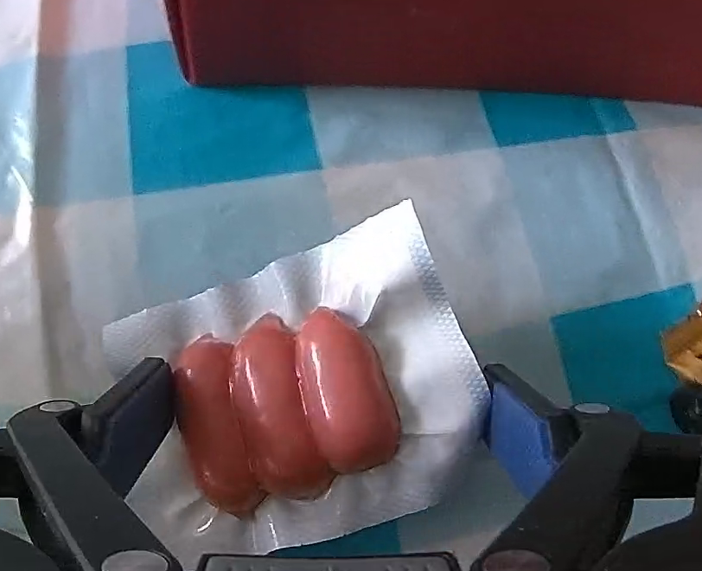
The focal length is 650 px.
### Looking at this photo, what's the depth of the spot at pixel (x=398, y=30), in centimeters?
About 17.1 cm

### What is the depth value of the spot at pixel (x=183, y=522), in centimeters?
About 14.2 cm

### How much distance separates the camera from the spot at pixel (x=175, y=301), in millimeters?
About 157 mm

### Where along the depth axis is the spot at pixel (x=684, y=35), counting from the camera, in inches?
About 6.9 in

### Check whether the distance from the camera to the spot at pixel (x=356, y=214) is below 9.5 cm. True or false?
False

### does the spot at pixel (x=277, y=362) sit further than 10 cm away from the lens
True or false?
True

